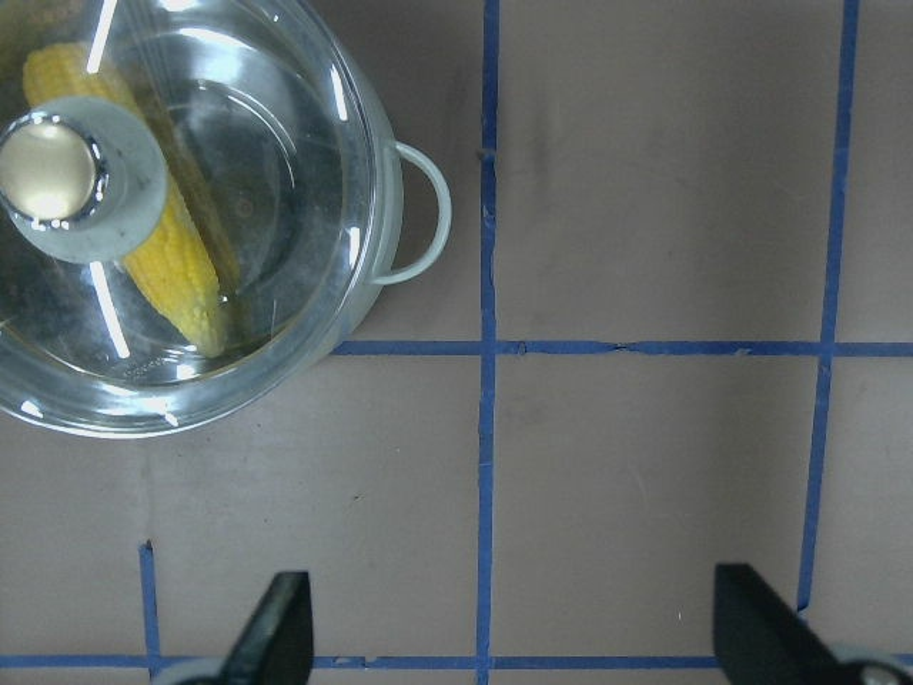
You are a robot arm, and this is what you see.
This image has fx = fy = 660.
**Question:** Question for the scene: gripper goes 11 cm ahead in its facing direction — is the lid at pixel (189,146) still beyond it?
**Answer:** Yes.

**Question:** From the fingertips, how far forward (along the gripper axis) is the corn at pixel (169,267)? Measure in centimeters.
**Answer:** Close to 21.3 cm.

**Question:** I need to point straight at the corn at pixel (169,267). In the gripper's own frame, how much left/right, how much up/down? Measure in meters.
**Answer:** Move 0.172 m to the left and 0.076 m up.

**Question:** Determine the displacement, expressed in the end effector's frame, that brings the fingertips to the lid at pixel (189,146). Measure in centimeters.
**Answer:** The TCP reaches the lid at pixel (189,146) after a tool-frame translation of 17.7 cm to the left, 14.9 cm up and 26.1 cm forward.

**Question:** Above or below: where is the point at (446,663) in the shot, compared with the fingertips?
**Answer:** In the shot, the point at (446,663) is below the fingertips.

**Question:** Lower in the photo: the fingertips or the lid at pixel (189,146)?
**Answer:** The fingertips are lower in the photo.

